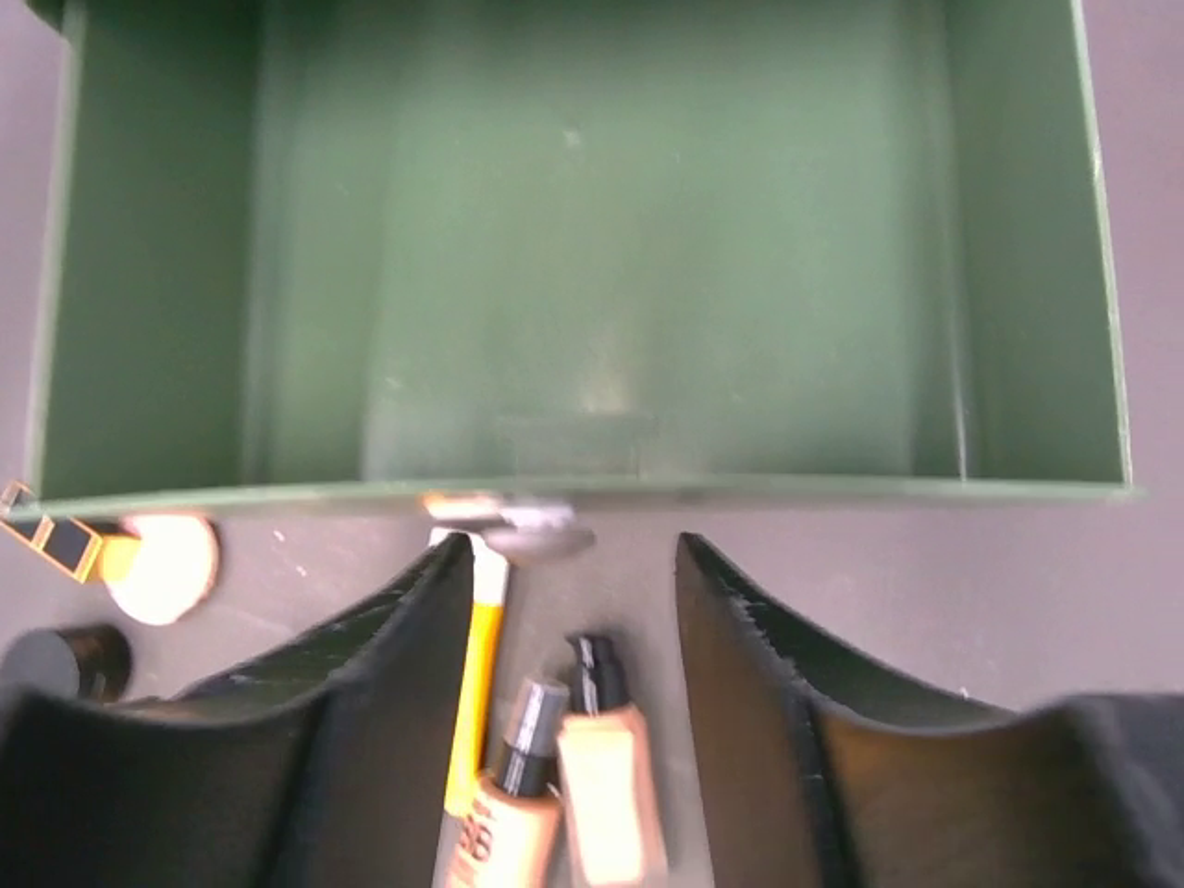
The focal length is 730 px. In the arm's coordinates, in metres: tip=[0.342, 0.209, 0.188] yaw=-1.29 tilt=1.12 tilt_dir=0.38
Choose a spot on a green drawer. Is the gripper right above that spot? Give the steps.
Green drawer: at (380, 248)
Going straight down, the gripper lands at: (659, 587)
Error right in the image ≈ -0.056 m
Error up in the image ≈ 0.081 m
Image right, in the arm's axes = (cos(yaw), sin(yaw)) = (cos(-1.29), sin(-1.29)) = (0.277, -0.961)
Image up, in the arm's axes = (-sin(yaw), cos(yaw)) = (0.961, 0.277)
Move = error right × image right + error up × image up = -0.056 × (0.277, -0.961) + 0.081 × (0.961, 0.277) = (0.062, 0.076) m
Goal = tip + move = (0.342, 0.209) + (0.062, 0.076) = (0.404, 0.285) m
Length of the move = √(0.062² + 0.076²) = 0.098 m
Lined up (within 0.02 m)? 0.098 ≥ 0.02, so no
